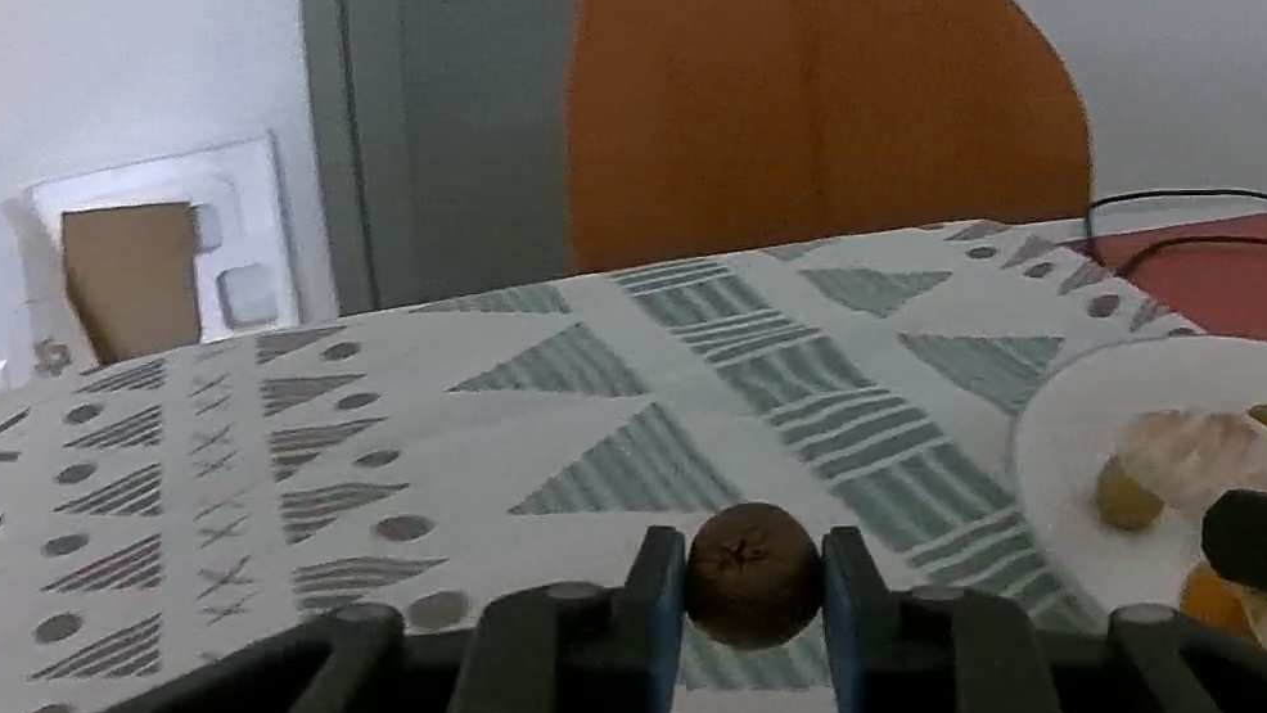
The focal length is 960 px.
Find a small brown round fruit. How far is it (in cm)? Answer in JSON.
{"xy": [751, 591], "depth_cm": 13.4}
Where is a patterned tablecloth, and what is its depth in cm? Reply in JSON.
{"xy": [461, 416], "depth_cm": 35.6}
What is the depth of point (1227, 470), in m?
0.189
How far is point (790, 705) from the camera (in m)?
0.240
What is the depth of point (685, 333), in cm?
42.2
